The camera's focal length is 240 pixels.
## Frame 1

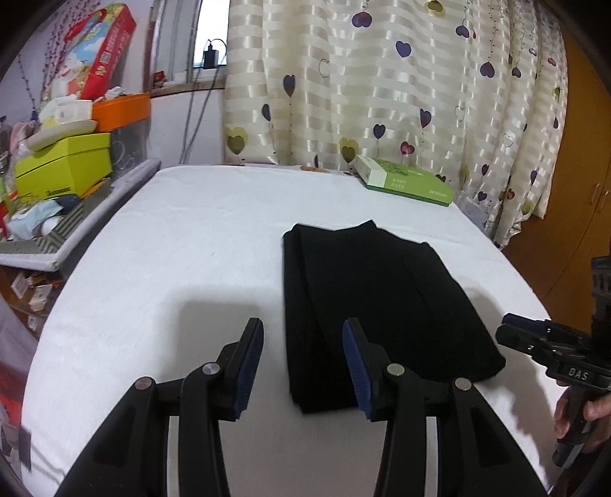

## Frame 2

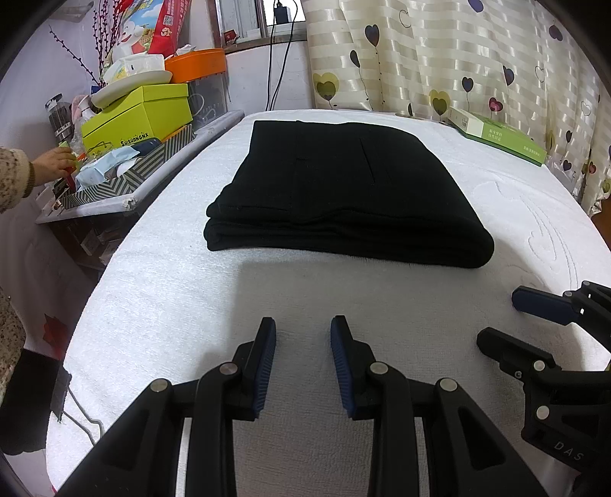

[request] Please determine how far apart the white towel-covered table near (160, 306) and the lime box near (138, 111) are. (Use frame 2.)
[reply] Estimated: 40.1 centimeters.
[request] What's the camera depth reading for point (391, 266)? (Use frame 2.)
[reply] Estimated at 14.7 centimeters.
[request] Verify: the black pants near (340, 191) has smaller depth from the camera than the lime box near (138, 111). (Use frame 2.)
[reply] Yes
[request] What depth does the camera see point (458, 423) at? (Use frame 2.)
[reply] Estimated at 4.5 centimeters.
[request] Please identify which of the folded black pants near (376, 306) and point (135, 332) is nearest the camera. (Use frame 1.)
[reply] Point (135, 332) is closer to the camera.
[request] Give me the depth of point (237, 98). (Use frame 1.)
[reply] Depth: 41.5 centimeters.
